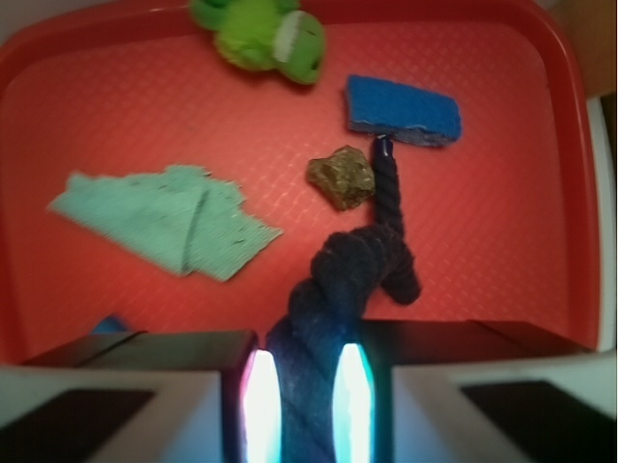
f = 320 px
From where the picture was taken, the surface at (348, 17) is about 0.197 m away.
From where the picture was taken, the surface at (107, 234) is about 0.188 m away.
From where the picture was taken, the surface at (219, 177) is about 0.197 m away.
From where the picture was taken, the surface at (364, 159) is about 0.185 m away.
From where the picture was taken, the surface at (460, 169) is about 0.211 m away.
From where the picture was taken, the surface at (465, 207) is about 0.212 m away.
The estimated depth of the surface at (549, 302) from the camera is 0.222 m.
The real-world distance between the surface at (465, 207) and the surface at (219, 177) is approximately 0.164 m.
